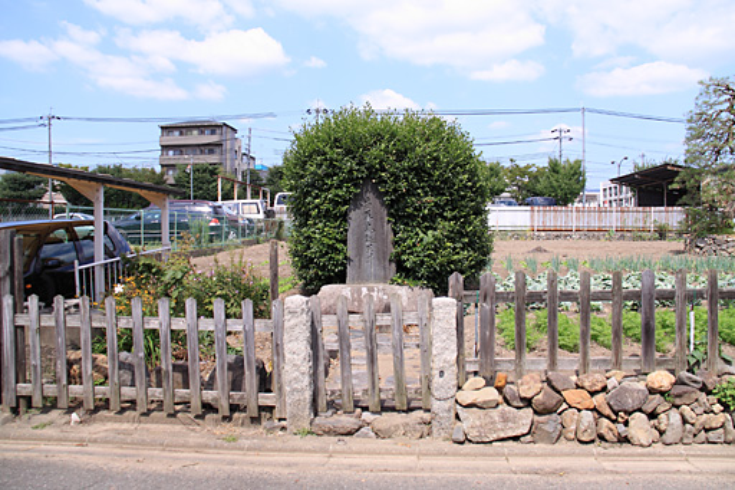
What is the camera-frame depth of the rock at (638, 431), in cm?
445.7
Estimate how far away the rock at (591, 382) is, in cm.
459.4
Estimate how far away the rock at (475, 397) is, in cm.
452.7
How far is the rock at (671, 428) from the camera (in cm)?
446.9
